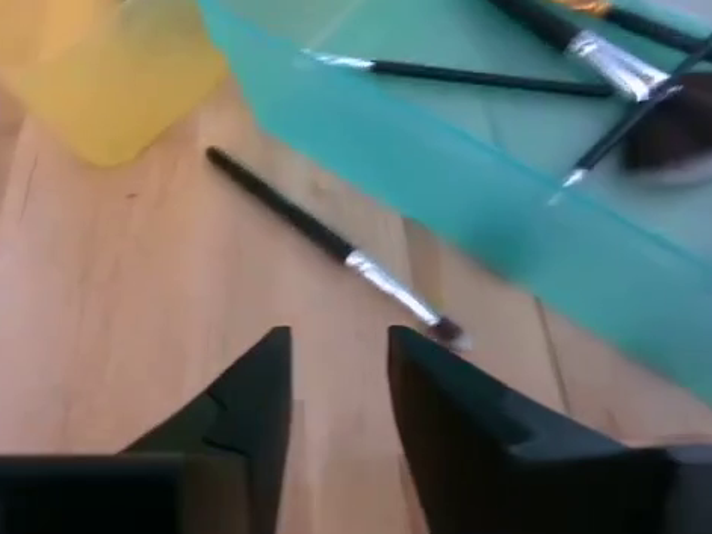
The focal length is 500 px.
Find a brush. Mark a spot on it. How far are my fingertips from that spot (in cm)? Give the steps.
Where the fingertips would meet: pixel (350, 353), depth: about 10.9 cm
Brush: pixel (319, 233), depth: about 19.7 cm
Forward = object depth - fingertip depth = 19.7 - 10.9 = 8.8 cm
Right of the fingertips: about -0.4 cm
Down from the fingertips: about -3.3 cm
Distance = sqrt(forward^2 + right^2 + down^2) = sqrt(8.8^2 + (-0.4)^2 + (-3.3)^2) = 9.4 cm
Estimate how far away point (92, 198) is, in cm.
22.0
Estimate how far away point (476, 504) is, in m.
0.069
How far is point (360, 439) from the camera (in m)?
0.169
